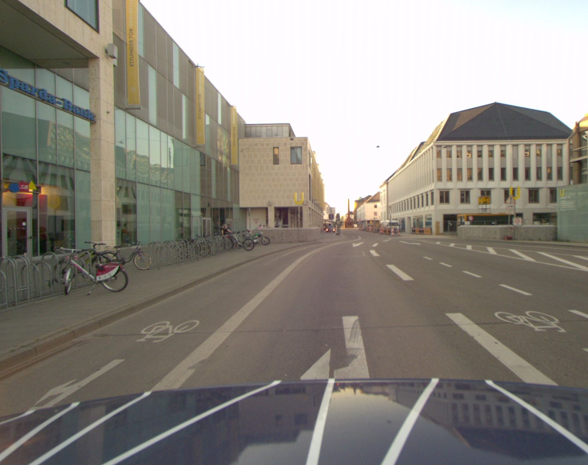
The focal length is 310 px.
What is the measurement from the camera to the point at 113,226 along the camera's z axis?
614 inches

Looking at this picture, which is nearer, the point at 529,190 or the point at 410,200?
the point at 529,190

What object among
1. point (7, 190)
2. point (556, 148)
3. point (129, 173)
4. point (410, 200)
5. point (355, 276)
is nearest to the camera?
point (355, 276)

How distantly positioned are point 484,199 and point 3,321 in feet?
134

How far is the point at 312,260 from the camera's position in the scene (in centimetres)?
1372

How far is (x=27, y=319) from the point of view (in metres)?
6.35

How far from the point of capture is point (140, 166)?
75.6 feet

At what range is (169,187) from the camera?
2673 centimetres

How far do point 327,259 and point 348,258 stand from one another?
1048 mm

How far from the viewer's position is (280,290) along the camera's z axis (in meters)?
7.87

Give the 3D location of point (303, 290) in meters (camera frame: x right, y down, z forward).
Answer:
(0.28, 1.45, 7.68)

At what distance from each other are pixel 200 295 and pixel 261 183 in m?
37.5

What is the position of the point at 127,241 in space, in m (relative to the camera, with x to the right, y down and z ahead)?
(-15.16, 0.79, 30.77)

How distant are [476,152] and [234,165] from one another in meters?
33.7

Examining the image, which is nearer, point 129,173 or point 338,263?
point 338,263

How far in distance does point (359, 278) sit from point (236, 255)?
9.58m

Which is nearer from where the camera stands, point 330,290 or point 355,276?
point 330,290

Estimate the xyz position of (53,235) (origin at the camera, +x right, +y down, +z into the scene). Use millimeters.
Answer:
(-20415, 253, 29430)

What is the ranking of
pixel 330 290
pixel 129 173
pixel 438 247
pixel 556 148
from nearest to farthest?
1. pixel 330 290
2. pixel 438 247
3. pixel 129 173
4. pixel 556 148

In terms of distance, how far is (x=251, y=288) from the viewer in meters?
8.36

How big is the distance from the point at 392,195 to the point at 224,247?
6533cm

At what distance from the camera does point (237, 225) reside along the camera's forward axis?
43912mm

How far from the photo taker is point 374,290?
23.7ft
